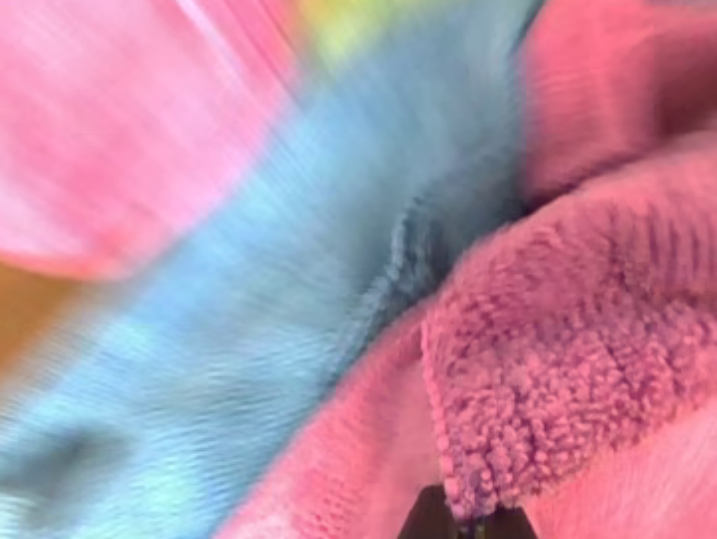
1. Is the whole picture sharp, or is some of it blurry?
Much of it is blurry, especially the upper left, while the fluffy cloth at the lower right is clearer.
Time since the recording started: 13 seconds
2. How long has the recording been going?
13 seconds
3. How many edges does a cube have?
Twelve
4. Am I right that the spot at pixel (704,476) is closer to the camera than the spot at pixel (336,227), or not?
yes
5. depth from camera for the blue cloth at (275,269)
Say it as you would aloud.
twenty centimetres
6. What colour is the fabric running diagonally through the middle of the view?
Light blue
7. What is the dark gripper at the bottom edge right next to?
It is right next to the corner of a fluffy cloth.
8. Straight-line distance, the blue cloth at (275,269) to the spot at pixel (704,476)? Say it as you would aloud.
fourteen centimetres
